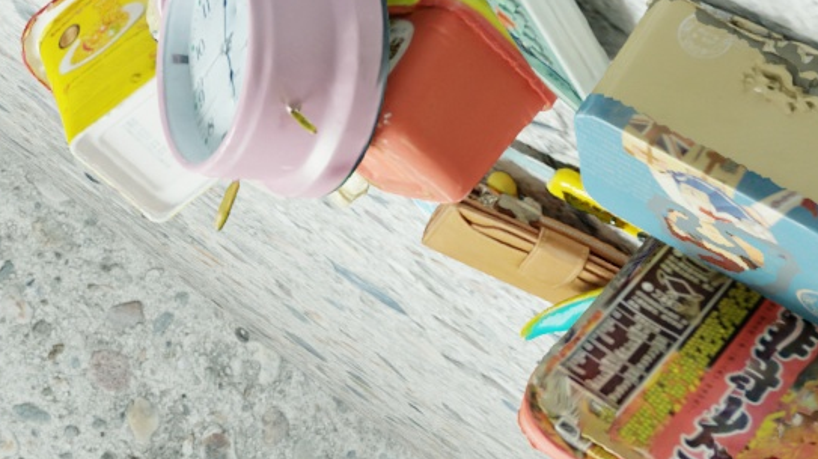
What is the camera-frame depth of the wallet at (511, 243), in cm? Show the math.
Edge pixels: (435, 208), (605, 285)
Physical span across the view: about 10.6 cm
Span in pixels = sqrt((605 - 435)^2 + (285 - 208)^2) = 187 px
Focal length: about 1380 px
Depth = focal length * physical span / span in pixels = 1380 * 10.6 / 187 = 78.2 cm
